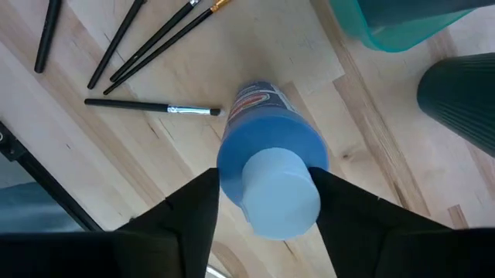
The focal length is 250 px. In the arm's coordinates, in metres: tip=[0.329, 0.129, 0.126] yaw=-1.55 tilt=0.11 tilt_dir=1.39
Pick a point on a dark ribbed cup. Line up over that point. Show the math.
Dark ribbed cup: pixel (459, 98)
Where the gripper would land: (270, 180)
Offset right in the image ≈ 0.127 m
Offset up in the image ≈ 0.022 m
Image right, in the arm's axes = (cos(yaw), sin(yaw)) = (cos(-1.55), sin(-1.55)) = (0.021, -1.000)
Image up, in the arm's axes = (-sin(yaw), cos(yaw)) = (1.000, 0.021)
Move = offset right * image right + offset up * image up = 0.127 * (0.021, -1.000) + 0.022 * (1.000, 0.021) = (0.025, -0.127) m
Goal = tip + move = (0.329, 0.129) + (0.025, -0.127) = (0.354, 0.002) m
Length of the move = sqrt(0.025^2 + (-0.127)^2) = 0.129 m
Lined up before the move (within 0.02 m)? 0.129 >= 0.02, so no
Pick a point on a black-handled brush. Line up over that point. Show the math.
Black-handled brush: pixel (151, 107)
Where the gripper would land: (270, 180)
Offset right in the image ≈ -0.115 m
Offset up in the image ≈ 0.000 m
Image right, in the arm's axes = (cos(yaw), sin(yaw)) = (cos(-1.55), sin(-1.55)) = (0.021, -1.000)
Image up, in the arm's axes = (-sin(yaw), cos(yaw)) = (1.000, 0.021)
Move = offset right * image right + offset up * image up = -0.115 * (0.021, -1.000) + 0.000 * (1.000, 0.021) = (-0.002, 0.115) m
Goal = tip + move = (0.329, 0.129) + (-0.002, 0.115) = (0.327, 0.244) m
Length of the move = sqrt((-0.002)^2 + 0.115^2) = 0.115 m
Lined up before the move (within 0.02 m)? 0.115 >= 0.02, so no
